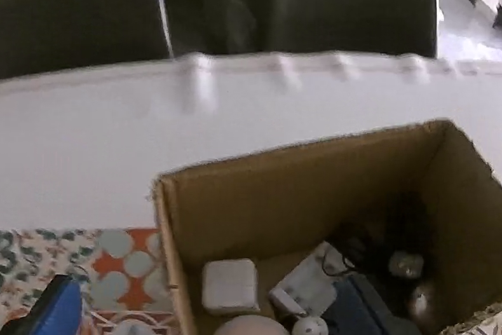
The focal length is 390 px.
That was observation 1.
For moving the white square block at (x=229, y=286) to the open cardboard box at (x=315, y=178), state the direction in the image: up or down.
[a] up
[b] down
a

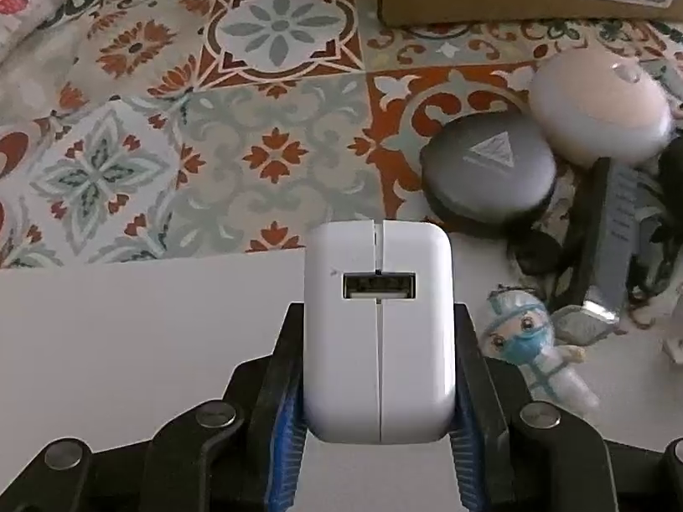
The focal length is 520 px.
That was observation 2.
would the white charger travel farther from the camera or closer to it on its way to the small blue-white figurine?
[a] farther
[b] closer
a

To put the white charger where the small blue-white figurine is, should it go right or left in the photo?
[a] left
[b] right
b

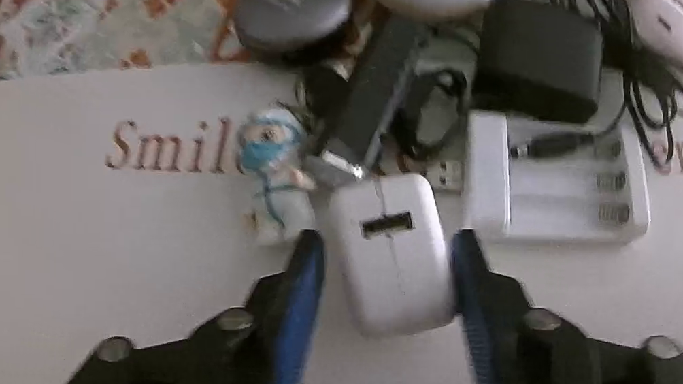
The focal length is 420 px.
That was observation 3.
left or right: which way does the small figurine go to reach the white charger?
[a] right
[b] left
a

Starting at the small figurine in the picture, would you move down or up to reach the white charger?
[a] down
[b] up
a

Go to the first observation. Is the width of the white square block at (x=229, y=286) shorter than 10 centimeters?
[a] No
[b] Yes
b

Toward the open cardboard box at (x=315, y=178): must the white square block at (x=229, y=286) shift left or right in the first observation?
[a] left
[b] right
b

